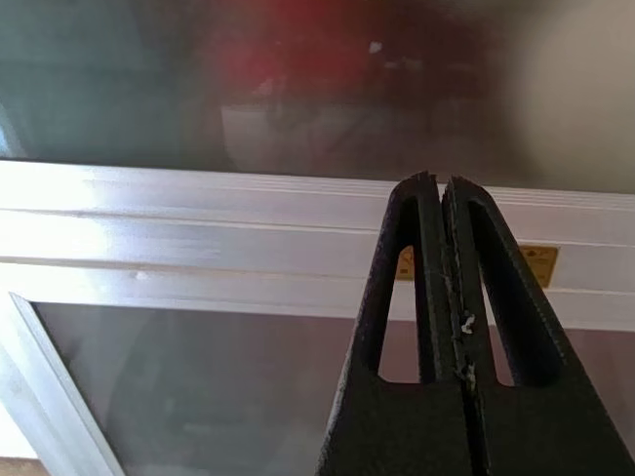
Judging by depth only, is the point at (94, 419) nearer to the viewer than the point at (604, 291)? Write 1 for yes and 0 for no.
0
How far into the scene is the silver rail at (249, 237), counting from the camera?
0.357 metres
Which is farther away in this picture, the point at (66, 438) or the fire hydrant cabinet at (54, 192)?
The point at (66, 438)
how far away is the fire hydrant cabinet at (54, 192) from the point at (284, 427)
0.252 metres
